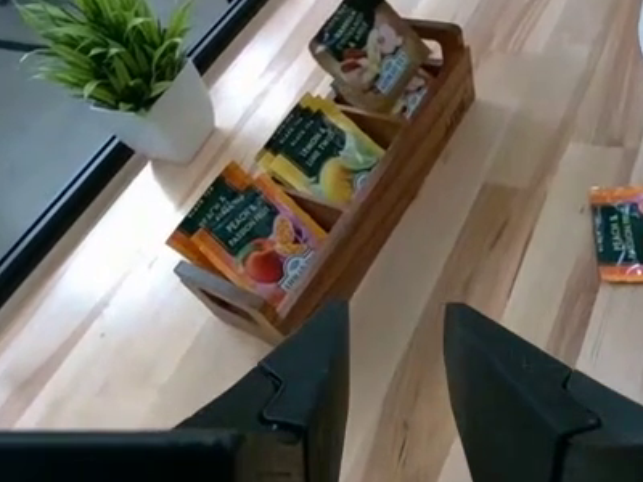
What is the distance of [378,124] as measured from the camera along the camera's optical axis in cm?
35.0

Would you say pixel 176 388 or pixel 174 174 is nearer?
pixel 176 388

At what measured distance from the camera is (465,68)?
1.203 ft

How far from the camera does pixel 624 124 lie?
0.34m

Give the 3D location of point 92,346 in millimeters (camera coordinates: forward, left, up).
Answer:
(375, 160, -74)

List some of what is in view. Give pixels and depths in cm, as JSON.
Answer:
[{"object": "pink-red tea packet", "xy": [370, 55], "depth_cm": 34.2}]

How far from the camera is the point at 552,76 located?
383 millimetres

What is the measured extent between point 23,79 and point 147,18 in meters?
2.93

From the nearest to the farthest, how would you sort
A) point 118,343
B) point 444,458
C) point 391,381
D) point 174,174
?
point 444,458
point 391,381
point 118,343
point 174,174

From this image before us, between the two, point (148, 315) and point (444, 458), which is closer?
point (444, 458)

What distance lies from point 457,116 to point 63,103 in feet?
8.51

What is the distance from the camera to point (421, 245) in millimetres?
335

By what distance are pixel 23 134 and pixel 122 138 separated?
239.5 cm

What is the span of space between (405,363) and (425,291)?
47 millimetres

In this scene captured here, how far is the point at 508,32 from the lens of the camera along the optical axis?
0.43 m

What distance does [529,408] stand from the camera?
6.4 centimetres

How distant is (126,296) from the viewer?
0.39 meters

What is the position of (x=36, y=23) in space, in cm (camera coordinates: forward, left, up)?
(37.6, 19.9, 15.3)
